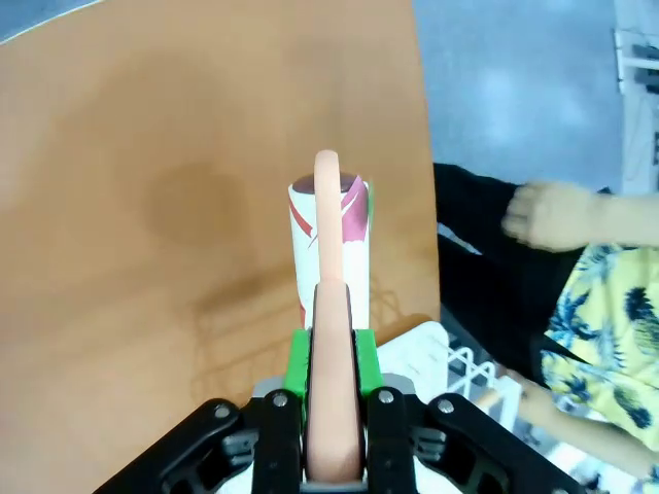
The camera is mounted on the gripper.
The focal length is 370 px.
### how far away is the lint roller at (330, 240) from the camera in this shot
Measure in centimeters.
15.7 cm.

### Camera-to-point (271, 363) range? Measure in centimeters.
33.8 cm.

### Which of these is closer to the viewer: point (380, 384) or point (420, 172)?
Point (380, 384).

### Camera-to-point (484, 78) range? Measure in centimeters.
136.1 cm.

